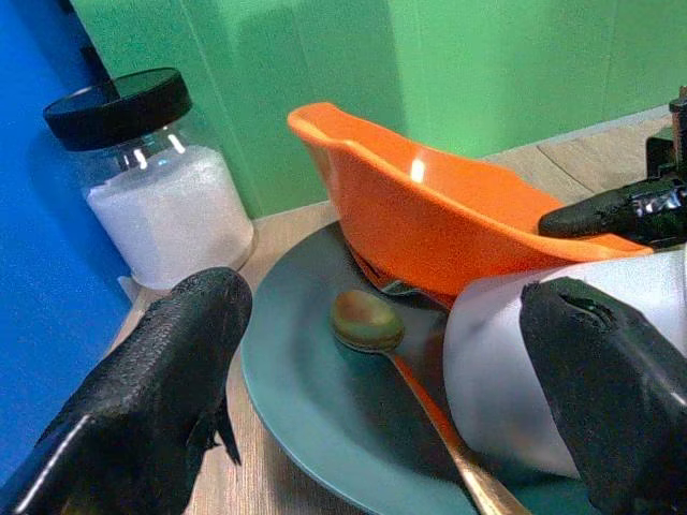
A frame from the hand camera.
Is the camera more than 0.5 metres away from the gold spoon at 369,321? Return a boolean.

false

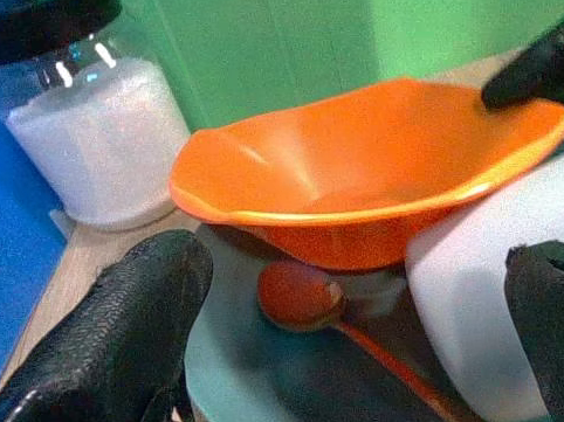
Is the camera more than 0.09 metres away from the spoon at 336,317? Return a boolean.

true

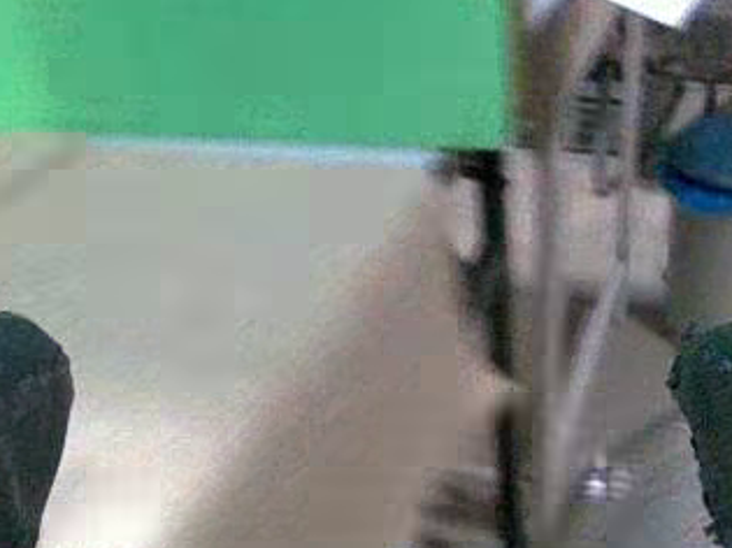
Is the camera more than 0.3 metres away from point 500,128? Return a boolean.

true

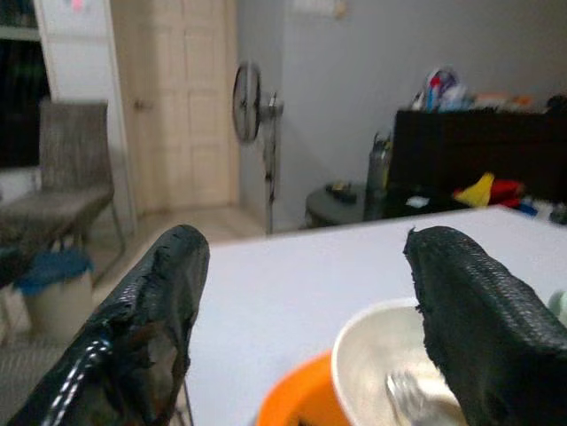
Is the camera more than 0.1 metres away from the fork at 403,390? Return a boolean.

true

